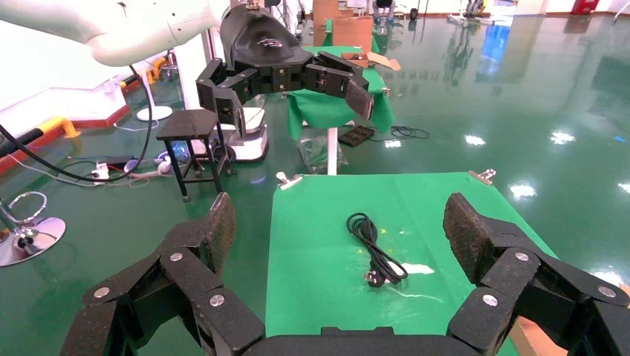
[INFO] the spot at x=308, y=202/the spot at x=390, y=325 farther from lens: the spot at x=308, y=202
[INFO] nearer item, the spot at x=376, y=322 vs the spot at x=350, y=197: the spot at x=376, y=322
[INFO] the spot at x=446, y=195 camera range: 83.2 centimeters
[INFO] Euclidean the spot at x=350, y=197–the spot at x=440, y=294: 32.1 centimeters
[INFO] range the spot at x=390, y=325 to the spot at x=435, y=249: 21.3 centimeters
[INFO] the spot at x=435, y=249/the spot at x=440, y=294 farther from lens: the spot at x=435, y=249
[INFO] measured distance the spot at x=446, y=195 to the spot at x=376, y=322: 42.1 centimeters
